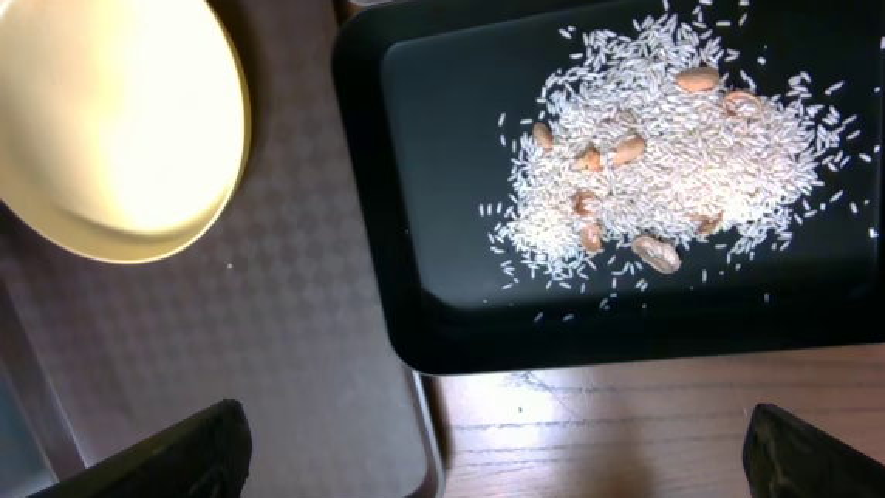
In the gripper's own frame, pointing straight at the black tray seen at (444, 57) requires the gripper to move up.
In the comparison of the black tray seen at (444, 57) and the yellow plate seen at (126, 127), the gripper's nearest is the black tray.
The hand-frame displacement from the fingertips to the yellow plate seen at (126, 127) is 22.1 cm to the left, 2.1 cm up and 23.2 cm forward.
